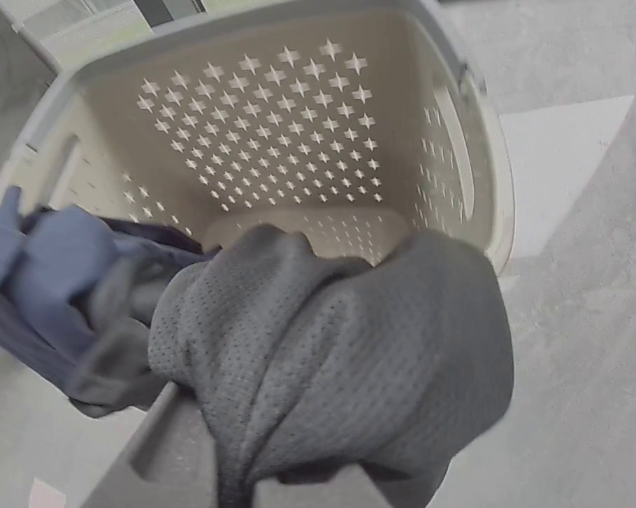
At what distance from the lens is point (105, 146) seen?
358 mm

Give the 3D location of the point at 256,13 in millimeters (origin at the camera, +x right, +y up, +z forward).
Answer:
(-44, 201, 258)

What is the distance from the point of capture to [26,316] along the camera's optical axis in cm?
18.7

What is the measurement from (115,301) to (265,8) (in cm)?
25.5

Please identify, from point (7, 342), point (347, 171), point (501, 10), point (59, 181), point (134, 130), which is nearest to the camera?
point (7, 342)

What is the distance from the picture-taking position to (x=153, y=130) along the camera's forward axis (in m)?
0.389

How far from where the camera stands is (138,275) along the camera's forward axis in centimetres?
20.8

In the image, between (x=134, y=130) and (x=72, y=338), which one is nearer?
(x=72, y=338)

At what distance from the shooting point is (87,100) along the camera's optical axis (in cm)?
31.5

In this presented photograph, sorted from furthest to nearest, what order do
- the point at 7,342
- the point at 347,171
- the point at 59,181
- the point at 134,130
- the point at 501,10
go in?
the point at 501,10 → the point at 347,171 → the point at 134,130 → the point at 59,181 → the point at 7,342

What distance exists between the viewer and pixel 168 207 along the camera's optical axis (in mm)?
481

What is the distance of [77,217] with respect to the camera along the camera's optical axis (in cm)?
21.7

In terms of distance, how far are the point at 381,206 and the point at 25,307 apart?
44.2 cm

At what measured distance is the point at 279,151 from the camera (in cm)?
42.8

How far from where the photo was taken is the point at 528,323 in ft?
1.482

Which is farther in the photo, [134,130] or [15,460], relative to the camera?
[15,460]

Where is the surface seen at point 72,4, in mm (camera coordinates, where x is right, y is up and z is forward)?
(-640, 647, 659)

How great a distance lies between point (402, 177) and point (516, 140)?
0.255 meters

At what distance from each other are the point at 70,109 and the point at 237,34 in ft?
0.655

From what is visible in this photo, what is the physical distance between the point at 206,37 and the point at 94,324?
0.860 ft

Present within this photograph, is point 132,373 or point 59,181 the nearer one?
point 132,373

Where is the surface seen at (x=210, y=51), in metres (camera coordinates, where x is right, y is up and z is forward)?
(-0.097, 0.190, 0.296)

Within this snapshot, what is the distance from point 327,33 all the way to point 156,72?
0.183 m
